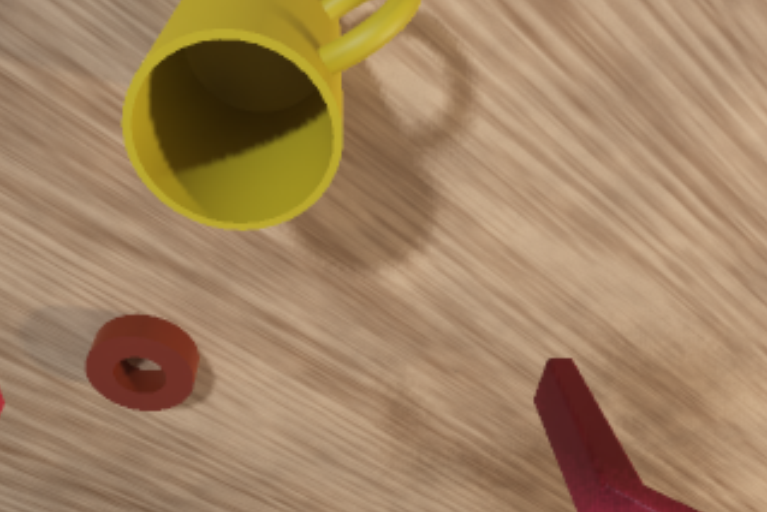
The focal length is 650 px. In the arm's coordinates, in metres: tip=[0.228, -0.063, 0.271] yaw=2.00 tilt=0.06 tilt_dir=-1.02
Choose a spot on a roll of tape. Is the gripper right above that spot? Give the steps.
Roll of tape: pixel (140, 380)
Spot straight below the gripper: (304, 44)
Gap right in the image ≈ -0.100 m
Gap up in the image ≈ -0.214 m
Image right, in the arm's axes = (cos(yaw), sin(yaw)) = (cos(2.00), sin(2.00)) = (-0.416, 0.909)
Image up, in the arm's axes = (-sin(yaw), cos(yaw)) = (-0.909, -0.416)
Move = gap right × image right + gap up × image up = -0.100 × (-0.416, 0.909) + (-0.214) × (-0.909, -0.416) = (0.236, -0.002) m
Goal = tip + move = (0.228, -0.063) + (0.236, -0.002) = (0.464, -0.065) m
Distance to move = √(0.236² + (-0.002)²) = 0.236 m
Lined up (within 0.02 m)? 0.236 ≥ 0.02, so no
